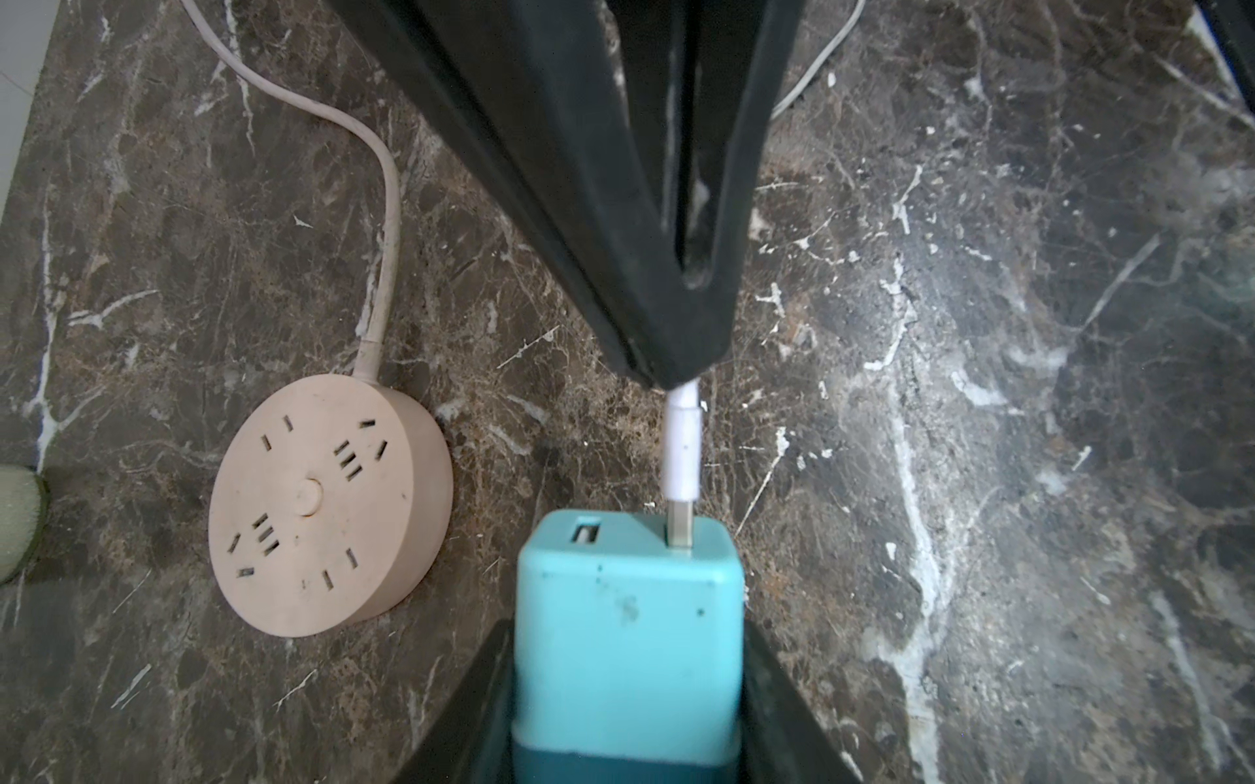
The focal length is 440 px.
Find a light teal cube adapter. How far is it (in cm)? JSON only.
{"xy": [629, 619], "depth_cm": 7.4}
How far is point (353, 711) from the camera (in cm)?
19.0
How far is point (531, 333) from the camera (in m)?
0.212
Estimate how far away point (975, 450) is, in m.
0.165
